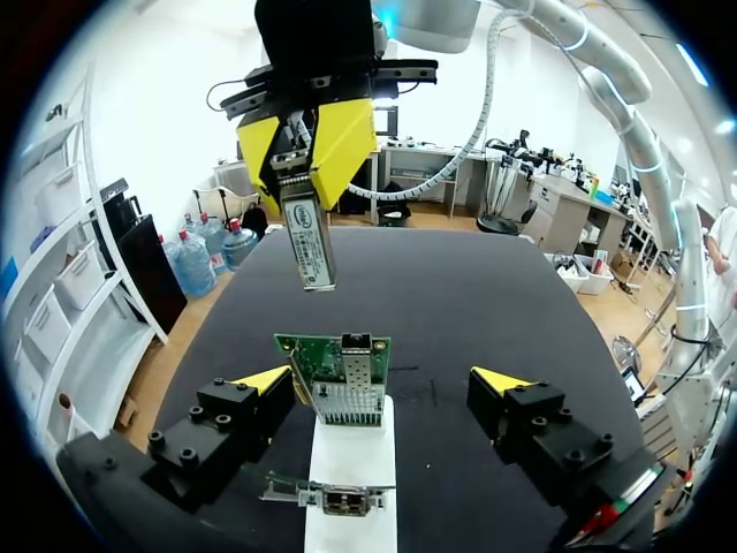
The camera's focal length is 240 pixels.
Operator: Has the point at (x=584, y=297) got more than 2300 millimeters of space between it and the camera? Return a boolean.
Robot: false
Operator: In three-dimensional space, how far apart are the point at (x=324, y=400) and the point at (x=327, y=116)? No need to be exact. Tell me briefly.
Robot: It comes to 189 millimeters.
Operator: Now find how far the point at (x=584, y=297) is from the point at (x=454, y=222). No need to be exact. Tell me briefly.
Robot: Approximately 1559 millimeters.
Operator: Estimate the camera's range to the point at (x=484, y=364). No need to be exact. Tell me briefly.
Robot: The camera is 279 millimeters from the point at (x=484, y=364).
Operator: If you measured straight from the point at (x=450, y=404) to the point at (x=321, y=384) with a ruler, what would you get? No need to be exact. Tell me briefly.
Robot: Around 160 millimeters, point to point.
